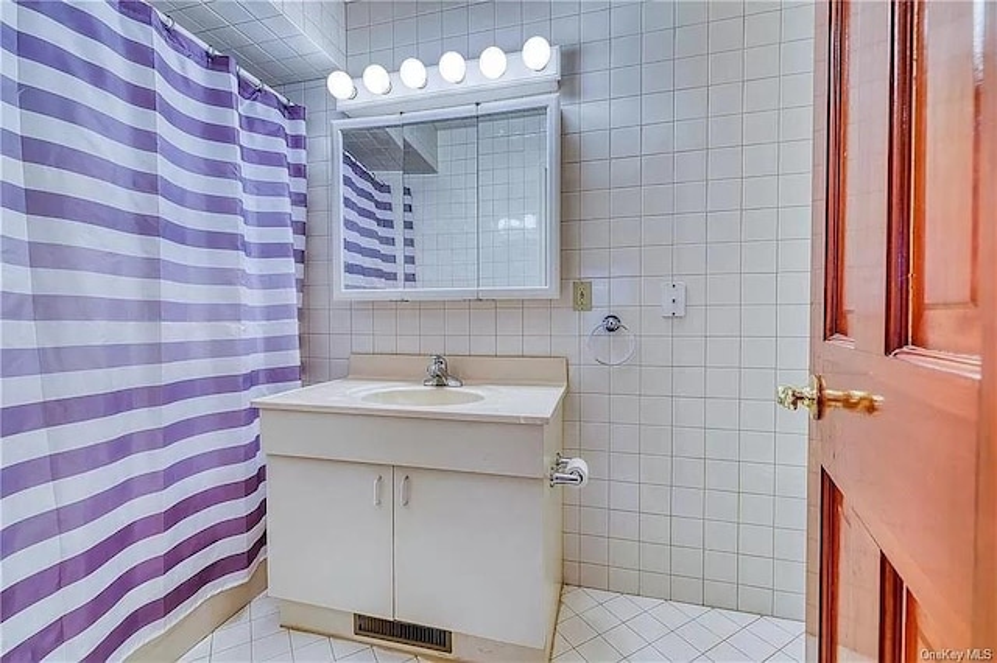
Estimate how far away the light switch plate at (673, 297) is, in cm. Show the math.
Endpoints: (673, 281), (673, 317)
True span: about 11.9 cm
Span in pixels = 317 - 281 = 36 px
Focal length: about 480 px
Depth = focal length * true span / span in pixels = 480 * 11.9 / 36 = 158.7 cm
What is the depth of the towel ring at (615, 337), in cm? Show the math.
Endpoints: (612, 313), (612, 366)
True span: about 18.1 cm
Span in pixels = 366 - 313 = 53 px
Depth = focal length * true span / span in pixels = 480 * 18.1 / 53 = 163.9 cm
